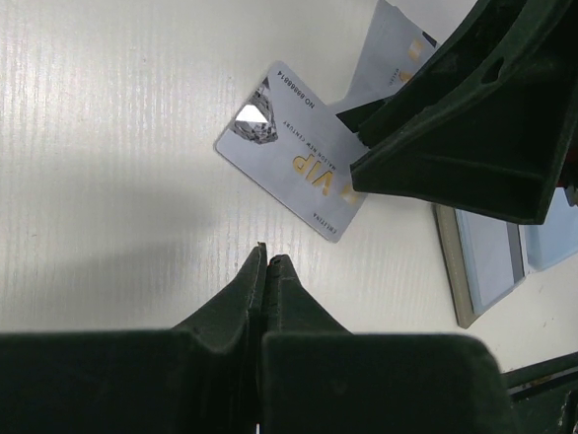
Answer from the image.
> Which is the far one, the surface at column 502, row 216 or the surface at column 296, row 39?
surface at column 296, row 39
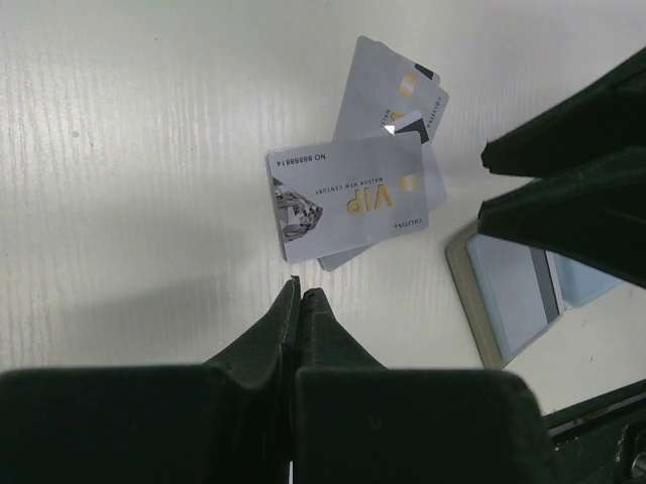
> Which is the far one, the surface at column 49, row 65 or the surface at column 487, row 433?
surface at column 49, row 65
